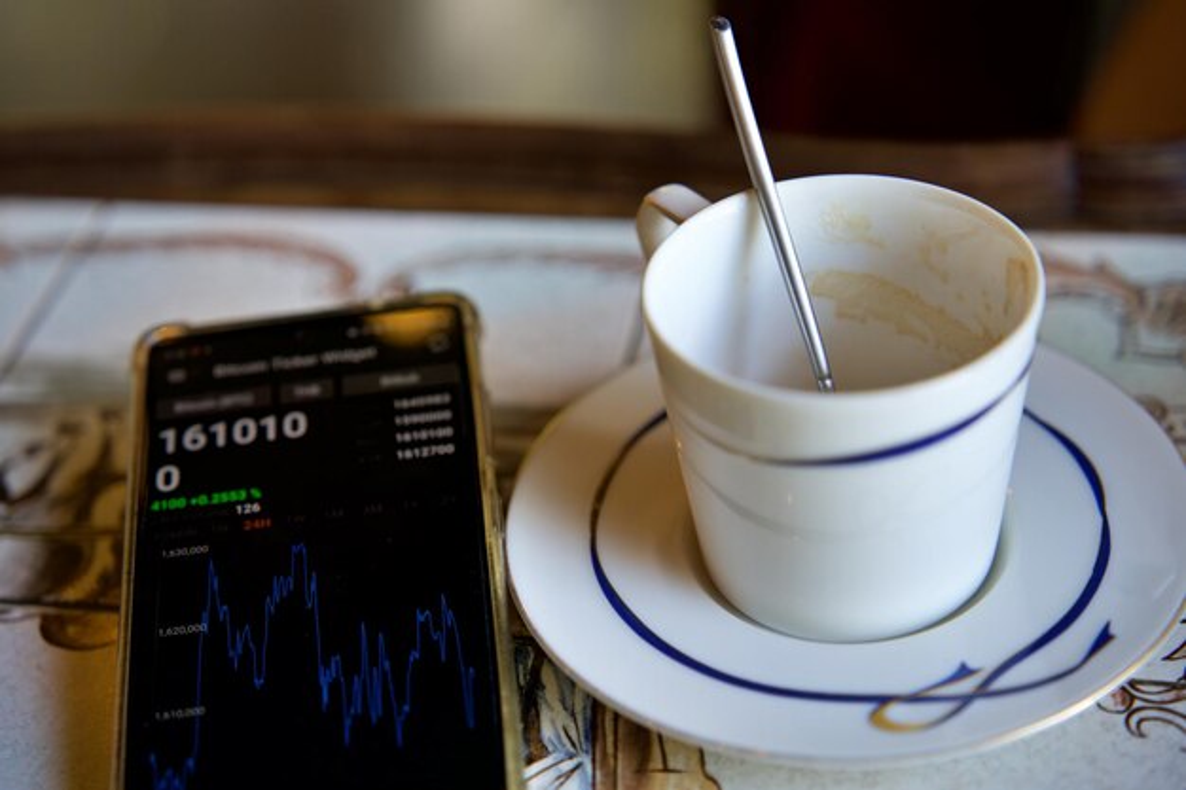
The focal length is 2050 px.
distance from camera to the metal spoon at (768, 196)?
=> 41.7 cm.
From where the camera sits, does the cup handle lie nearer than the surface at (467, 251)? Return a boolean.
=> True
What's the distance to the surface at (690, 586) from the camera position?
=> 42.7 cm.
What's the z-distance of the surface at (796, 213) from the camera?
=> 43.2 cm.
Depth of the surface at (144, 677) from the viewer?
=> 41.8 cm.
